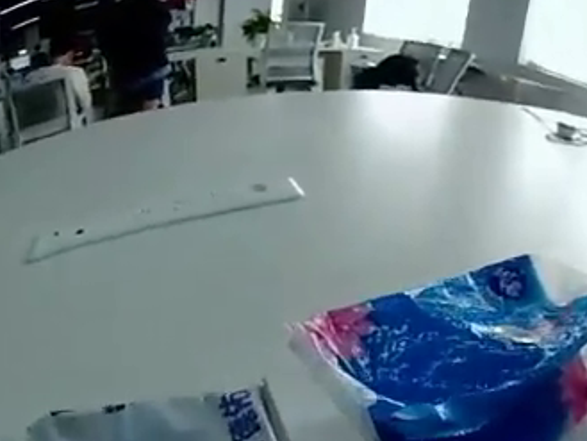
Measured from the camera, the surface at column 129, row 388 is 19cm away.
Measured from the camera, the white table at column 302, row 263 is 29cm away.
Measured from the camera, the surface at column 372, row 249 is 30cm away.
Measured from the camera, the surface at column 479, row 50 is 245cm away.
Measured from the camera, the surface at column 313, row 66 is 303cm away.
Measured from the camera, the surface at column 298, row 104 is 79cm away.
